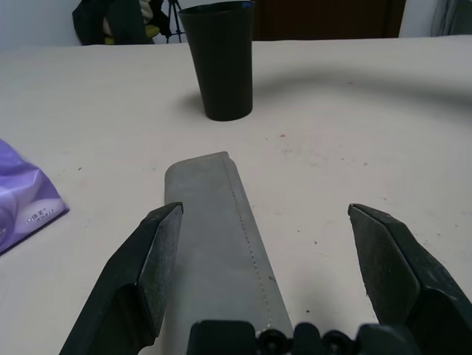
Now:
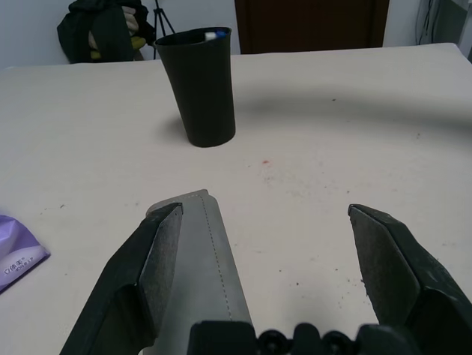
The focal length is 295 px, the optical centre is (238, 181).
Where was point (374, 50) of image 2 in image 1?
[390, 40]
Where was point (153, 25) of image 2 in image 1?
[167, 15]
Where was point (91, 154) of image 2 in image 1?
[108, 125]
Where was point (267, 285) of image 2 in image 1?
[285, 242]
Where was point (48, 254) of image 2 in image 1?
[67, 209]
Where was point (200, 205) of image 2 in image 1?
[220, 164]
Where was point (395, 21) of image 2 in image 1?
[411, 21]
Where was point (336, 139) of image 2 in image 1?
[353, 117]
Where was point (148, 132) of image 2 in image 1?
[165, 107]
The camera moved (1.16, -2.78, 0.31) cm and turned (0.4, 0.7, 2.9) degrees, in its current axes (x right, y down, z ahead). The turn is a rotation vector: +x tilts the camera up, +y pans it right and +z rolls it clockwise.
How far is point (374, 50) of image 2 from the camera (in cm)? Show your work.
Match in image 1: (390, 40)
Lens distortion: small
With the camera's turn undone = (390, 40) rotated by (-0.4, -0.7, -2.9) degrees = (378, 36)
Parallax in y = 36 − 50 = -14 px
Pixels from centre = 36 − 181 = -145 px
Depth = (focal length × move down − pixels from centre × move ahead) / parallax = (295 × (-2.78) − (-145) × 0.31) / (-14) = (-820.1 − (-44.95)) / (-14) = -775.15 / (-14) = 55.4 cm
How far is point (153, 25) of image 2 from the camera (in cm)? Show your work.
Match in image 1: (167, 15)
Lens distortion: small
With the camera's turn undone = (167, 15) rotated by (-0.4, -0.7, -2.9) degrees = (155, 21)
Parallax in y = 21 − 25 = -4 px, too small to triangulate
Depth by eye ≈ 191.5 cm
